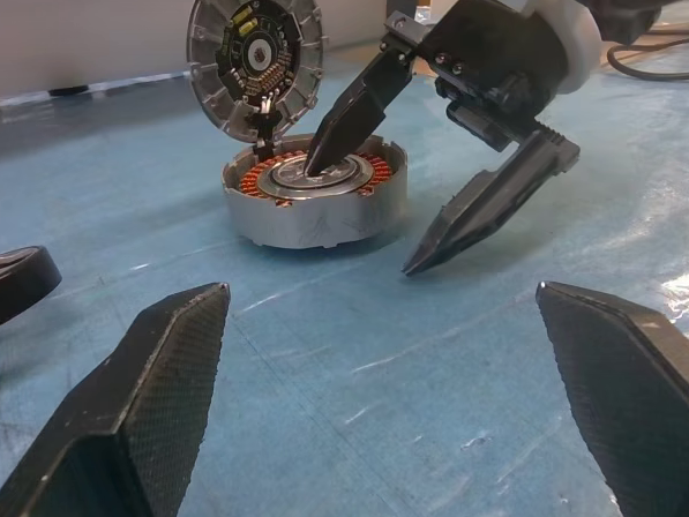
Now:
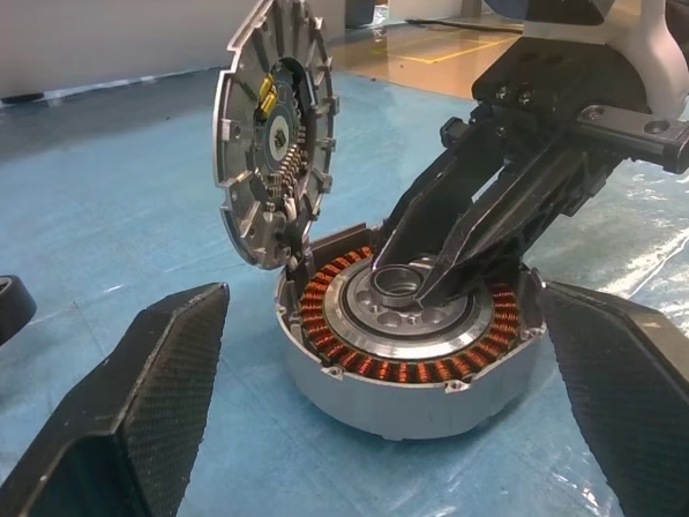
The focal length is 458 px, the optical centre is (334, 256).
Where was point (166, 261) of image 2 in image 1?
[196, 241]
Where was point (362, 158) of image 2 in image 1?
hidden
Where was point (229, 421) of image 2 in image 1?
[252, 404]
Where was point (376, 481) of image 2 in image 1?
[413, 478]
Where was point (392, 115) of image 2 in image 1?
[434, 107]
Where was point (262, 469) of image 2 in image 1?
[286, 456]
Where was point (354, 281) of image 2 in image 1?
moved
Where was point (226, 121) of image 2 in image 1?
moved
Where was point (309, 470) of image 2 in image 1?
[338, 461]
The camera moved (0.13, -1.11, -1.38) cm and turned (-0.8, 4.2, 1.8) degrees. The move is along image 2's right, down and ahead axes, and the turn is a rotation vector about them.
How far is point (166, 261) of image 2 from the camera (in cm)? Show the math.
Same point in image 1: (196, 241)
Lens distortion: small
Corrected for the turn = (196, 241) rotated by (0.8, -4.2, -1.8) degrees = (158, 239)
Shift in y = 239 − 261 = -22 px
Pixels from centre = 239 − 256 = -17 px
Depth = (focal length × move down − pixels from centre × move ahead) ÷ shift = (458 × (-1.11) − (-17) × (-1.38)) ÷ (-22) = (-508.38 − 23.46) ÷ (-22) = -531.84 ÷ (-22) = 24.2 cm
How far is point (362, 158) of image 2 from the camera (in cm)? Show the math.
Same point in image 1: hidden, so can't triangulate
Depth ≈ 34.5 cm
